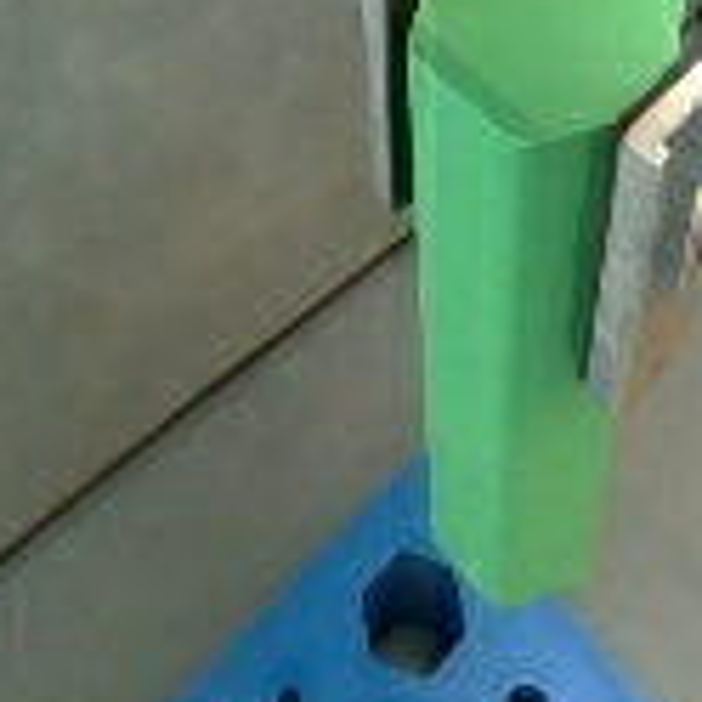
The camera sees the spot at x=172, y=529 at a depth of 17.4 in.
The camera sees the spot at x=144, y=591 at a depth of 16.7 in.
The camera sees the spot at x=133, y=70 at a depth of 16.8 in.
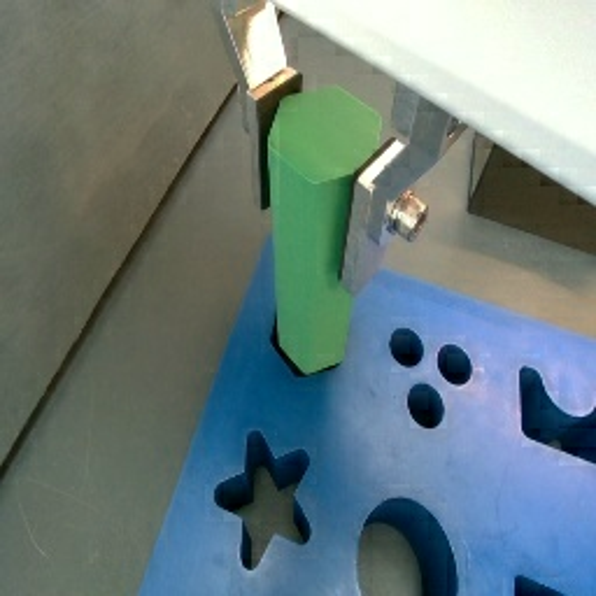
The camera sees the spot at x=366, y=91 at a depth of 15.5 in.
The camera sees the spot at x=392, y=534 at a depth of 8.1 in.
The camera sees the spot at x=206, y=382 at a depth of 9.9 in.
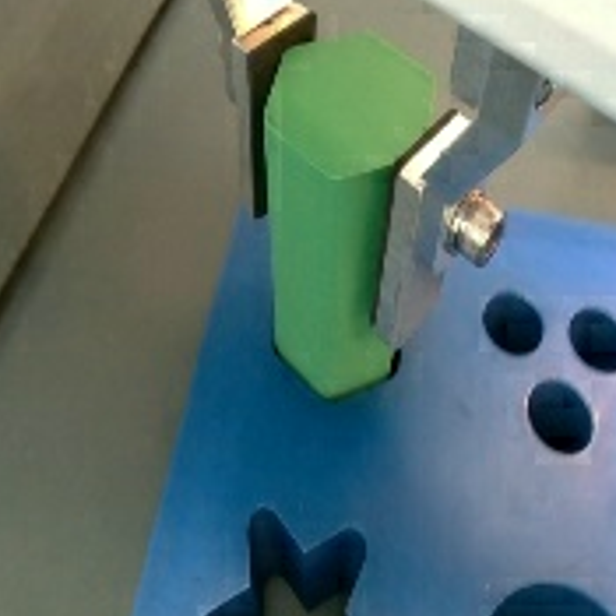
The camera sees the spot at x=589, y=438 at a depth of 6.5 in.
The camera sees the spot at x=596, y=124 at a depth of 11.7 in.
The camera sees the spot at x=241, y=374 at a depth of 6.9 in.
